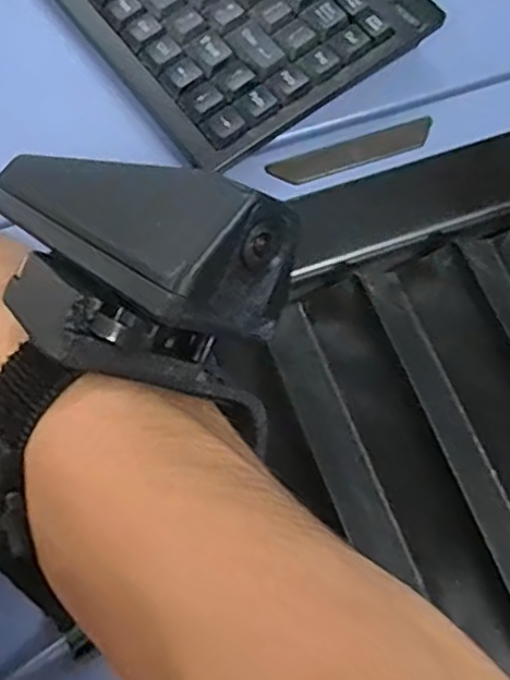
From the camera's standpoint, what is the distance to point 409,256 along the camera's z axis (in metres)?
0.335

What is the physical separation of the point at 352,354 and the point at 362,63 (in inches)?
5.52

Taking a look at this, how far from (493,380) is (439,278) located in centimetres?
5.1

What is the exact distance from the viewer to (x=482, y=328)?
0.321 meters

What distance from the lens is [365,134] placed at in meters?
0.336

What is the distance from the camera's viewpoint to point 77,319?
0.124 m

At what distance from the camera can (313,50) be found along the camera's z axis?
319 millimetres

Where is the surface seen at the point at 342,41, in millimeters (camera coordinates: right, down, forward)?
(42, -143, 320)

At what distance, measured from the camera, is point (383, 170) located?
335 mm

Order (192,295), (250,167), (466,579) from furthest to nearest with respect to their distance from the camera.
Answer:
1. (250,167)
2. (466,579)
3. (192,295)

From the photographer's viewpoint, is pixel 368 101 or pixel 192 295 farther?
pixel 368 101

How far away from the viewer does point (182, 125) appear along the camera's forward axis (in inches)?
12.21

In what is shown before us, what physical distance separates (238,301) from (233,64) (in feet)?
0.750

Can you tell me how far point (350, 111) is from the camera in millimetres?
337

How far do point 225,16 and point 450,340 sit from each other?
0.189 meters

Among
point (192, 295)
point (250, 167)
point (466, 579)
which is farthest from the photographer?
point (250, 167)

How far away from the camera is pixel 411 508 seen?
30.5 centimetres

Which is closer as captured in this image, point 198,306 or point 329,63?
point 198,306

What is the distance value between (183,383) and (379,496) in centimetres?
18.6

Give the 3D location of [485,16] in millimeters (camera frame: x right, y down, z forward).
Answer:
(122, -172, 360)

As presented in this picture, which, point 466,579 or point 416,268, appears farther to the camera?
point 416,268

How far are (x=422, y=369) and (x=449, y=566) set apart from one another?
0.081 meters

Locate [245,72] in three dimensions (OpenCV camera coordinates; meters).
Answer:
(-0.004, -0.128, 0.317)
